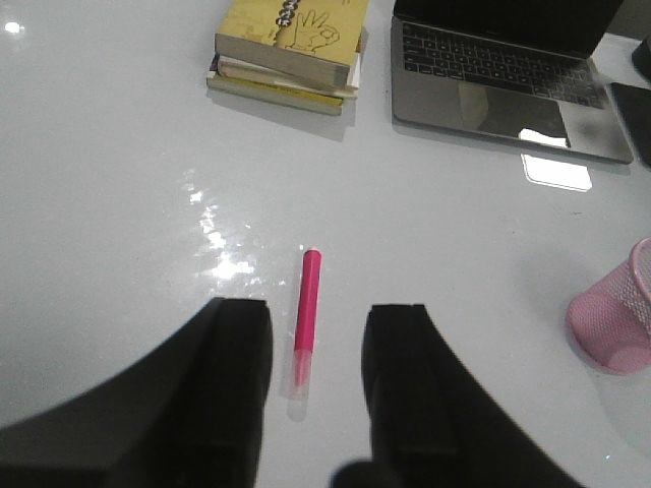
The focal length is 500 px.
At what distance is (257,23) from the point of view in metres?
0.54

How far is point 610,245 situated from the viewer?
53.7cm

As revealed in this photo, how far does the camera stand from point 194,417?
8.1 centimetres

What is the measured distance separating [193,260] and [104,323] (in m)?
0.09

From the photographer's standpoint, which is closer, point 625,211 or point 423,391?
point 423,391

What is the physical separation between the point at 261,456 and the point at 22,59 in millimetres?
471

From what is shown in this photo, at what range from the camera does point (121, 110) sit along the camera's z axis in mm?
517

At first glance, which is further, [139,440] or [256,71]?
[256,71]

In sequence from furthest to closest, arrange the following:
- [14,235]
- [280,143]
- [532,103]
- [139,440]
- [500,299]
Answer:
[532,103] → [280,143] → [500,299] → [14,235] → [139,440]

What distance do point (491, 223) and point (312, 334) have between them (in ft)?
0.78

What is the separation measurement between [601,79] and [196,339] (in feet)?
2.52

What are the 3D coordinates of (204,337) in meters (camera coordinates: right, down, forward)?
(-0.024, 0.023, 0.098)

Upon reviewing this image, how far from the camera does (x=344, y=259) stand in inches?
18.21

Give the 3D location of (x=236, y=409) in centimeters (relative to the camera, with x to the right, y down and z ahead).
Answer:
(-1.5, 3.1, 8.3)

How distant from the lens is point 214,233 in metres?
0.45

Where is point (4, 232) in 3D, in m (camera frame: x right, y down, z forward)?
(-0.266, 0.009, 0.415)

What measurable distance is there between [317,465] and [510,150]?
41.5 centimetres

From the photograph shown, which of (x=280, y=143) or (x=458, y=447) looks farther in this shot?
(x=280, y=143)

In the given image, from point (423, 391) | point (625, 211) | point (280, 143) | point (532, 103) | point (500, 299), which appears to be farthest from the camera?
point (532, 103)

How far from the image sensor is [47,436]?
63 mm

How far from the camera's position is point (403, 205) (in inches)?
20.24

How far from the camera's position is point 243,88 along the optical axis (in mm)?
555

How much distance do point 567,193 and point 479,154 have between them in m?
0.11
